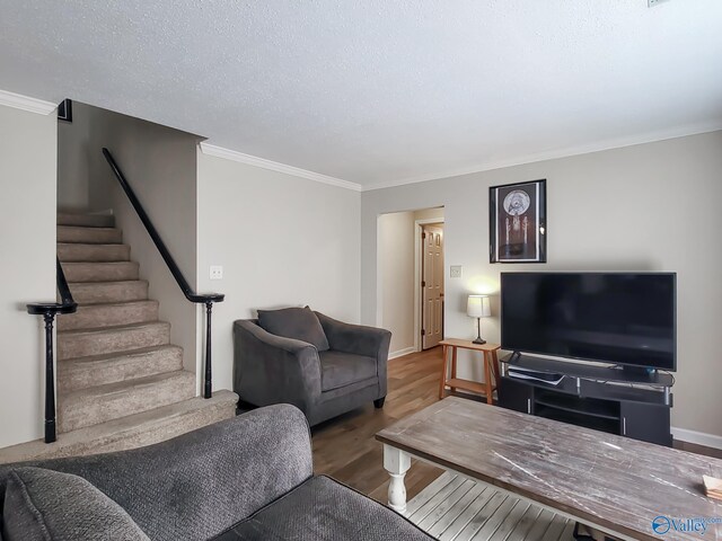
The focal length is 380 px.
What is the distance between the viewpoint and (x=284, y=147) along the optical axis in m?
3.24

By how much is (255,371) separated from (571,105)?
301cm

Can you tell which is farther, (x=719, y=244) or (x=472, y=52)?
(x=719, y=244)

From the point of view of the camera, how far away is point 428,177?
4172 mm

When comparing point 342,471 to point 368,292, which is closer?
point 342,471

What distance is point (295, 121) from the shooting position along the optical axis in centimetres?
265

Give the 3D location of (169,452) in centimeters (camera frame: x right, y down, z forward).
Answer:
(-61, 58, 122)

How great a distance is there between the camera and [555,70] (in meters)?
1.99

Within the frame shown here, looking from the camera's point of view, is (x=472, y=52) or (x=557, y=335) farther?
(x=557, y=335)

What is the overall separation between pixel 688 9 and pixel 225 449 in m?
2.44

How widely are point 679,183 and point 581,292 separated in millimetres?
1059

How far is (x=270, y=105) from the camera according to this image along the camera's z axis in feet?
7.89

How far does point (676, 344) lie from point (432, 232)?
375 cm

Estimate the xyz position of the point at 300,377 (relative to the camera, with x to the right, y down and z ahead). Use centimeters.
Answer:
(-44, 77, 276)

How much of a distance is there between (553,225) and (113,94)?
3.45 metres

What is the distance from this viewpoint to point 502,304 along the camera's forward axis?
11.1ft

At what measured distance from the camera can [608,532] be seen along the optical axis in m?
1.22

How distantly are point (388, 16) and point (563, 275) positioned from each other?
243 centimetres

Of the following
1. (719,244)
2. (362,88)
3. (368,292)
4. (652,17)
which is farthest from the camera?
(368,292)

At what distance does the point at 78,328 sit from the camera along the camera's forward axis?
3244 millimetres

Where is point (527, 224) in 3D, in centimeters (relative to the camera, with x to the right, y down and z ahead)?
(154, -42, 352)

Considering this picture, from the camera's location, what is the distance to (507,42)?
174cm

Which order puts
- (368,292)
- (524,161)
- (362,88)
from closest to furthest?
1. (362,88)
2. (524,161)
3. (368,292)
